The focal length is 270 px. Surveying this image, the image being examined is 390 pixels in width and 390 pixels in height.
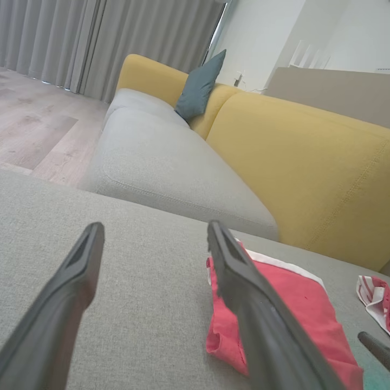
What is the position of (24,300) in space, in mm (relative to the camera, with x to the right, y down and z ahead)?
(-150, 93, 209)

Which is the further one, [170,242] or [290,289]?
[170,242]

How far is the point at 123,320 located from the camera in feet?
0.775

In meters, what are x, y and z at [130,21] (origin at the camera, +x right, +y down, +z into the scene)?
(-0.783, -2.113, 3.181)

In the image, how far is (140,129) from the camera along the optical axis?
104.9 centimetres

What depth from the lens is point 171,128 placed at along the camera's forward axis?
134.9cm

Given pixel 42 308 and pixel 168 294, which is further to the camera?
pixel 168 294

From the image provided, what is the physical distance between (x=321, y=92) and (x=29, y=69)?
3358 mm

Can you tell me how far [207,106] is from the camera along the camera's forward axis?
1.842m

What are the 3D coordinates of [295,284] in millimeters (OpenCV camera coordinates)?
(112, 101, 312)

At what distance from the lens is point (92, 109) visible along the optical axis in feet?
9.131

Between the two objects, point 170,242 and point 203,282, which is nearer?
point 203,282

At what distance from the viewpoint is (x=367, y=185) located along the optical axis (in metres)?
0.711

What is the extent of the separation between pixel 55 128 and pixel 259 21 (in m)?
1.859

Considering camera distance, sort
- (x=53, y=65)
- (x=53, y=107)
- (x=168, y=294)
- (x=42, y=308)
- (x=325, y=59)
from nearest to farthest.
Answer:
(x=42, y=308), (x=168, y=294), (x=325, y=59), (x=53, y=107), (x=53, y=65)

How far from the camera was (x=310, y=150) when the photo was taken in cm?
86.8

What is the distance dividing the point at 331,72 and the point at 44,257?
5.001 feet

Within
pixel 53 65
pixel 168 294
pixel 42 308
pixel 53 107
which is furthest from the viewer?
pixel 53 65

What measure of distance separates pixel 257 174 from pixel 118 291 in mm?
891

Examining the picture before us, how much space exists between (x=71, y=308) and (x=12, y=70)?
4.077 m

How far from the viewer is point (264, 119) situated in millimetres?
1177

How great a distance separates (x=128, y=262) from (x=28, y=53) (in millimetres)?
3832

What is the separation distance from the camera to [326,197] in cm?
76.0
